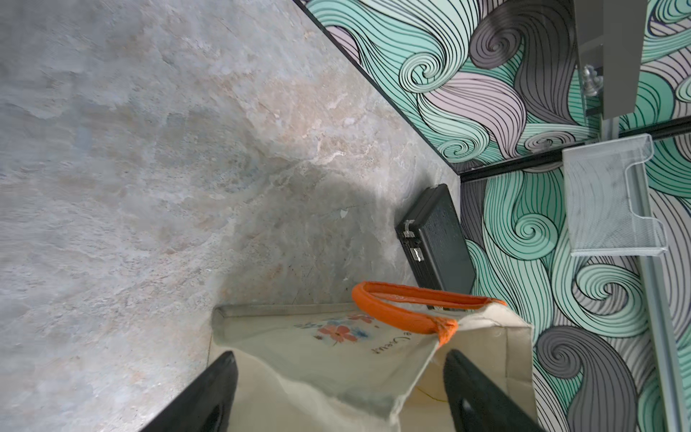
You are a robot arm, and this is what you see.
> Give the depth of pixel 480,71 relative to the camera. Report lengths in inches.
about 21.8in
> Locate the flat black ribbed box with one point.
437,239
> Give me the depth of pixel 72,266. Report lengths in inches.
about 8.4in
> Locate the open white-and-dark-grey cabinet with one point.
I can't spot any open white-and-dark-grey cabinet.
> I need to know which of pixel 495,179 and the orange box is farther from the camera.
I can't see the orange box here.
